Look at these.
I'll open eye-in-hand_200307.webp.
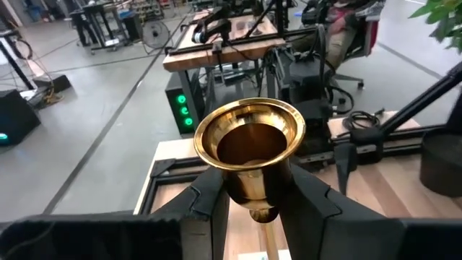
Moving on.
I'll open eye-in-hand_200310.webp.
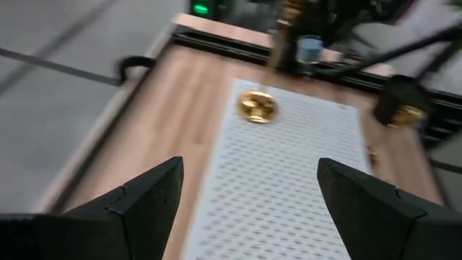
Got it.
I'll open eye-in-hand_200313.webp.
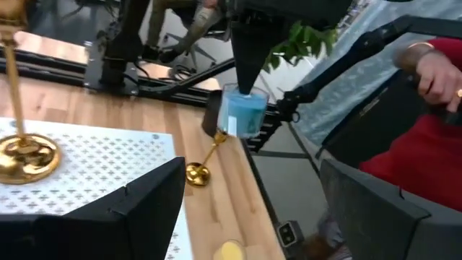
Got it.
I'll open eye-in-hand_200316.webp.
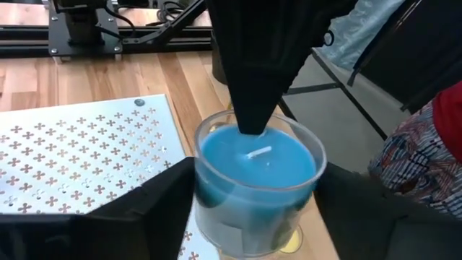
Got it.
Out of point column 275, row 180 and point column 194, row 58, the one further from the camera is point column 194, row 58.
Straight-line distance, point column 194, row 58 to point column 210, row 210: 0.51 m.
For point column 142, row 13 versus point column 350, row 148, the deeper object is point column 350, row 148.
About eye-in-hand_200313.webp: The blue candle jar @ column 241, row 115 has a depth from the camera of 0.24 m.
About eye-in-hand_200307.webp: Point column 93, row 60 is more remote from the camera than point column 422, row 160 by 4.46 m.
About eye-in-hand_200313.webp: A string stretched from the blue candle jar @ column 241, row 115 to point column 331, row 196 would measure 0.15 m.
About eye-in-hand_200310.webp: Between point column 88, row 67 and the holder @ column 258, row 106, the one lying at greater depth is point column 88, row 67.
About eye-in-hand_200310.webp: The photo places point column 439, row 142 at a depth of 0.81 m.
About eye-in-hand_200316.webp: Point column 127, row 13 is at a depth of 0.59 m.
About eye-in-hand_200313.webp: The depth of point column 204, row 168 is 0.57 m.
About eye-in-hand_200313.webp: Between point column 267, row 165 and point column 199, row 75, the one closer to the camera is point column 199, row 75.
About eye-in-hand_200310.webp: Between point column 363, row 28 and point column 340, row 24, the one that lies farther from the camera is point column 363, row 28.
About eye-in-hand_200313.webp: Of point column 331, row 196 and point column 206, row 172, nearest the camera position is point column 331, row 196.
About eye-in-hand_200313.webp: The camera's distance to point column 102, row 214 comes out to 0.06 m.
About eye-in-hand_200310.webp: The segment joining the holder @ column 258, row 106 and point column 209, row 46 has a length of 0.41 m.
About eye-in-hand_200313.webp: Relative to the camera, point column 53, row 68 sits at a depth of 0.55 m.
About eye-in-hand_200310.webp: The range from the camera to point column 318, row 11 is 0.44 m.
